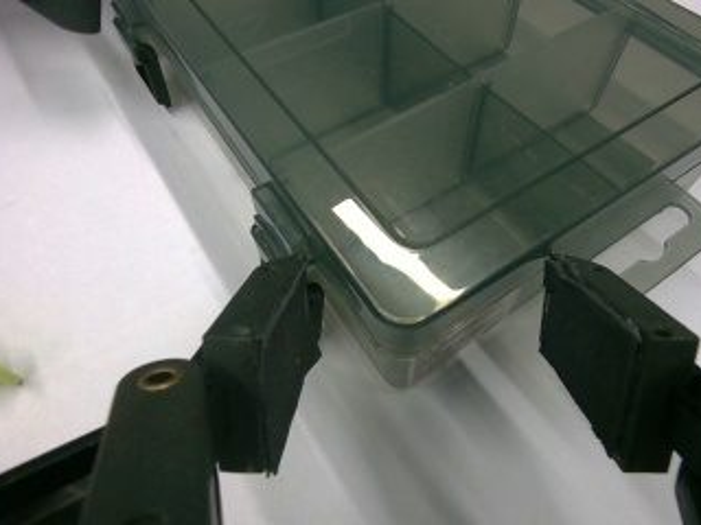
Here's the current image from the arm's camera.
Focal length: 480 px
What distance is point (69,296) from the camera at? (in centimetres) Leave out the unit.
15.3

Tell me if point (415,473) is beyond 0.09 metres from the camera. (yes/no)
Yes

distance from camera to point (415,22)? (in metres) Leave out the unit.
0.164

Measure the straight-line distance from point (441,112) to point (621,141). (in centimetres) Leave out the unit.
4.6

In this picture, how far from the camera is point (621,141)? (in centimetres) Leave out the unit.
11.2

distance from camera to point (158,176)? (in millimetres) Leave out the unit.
177

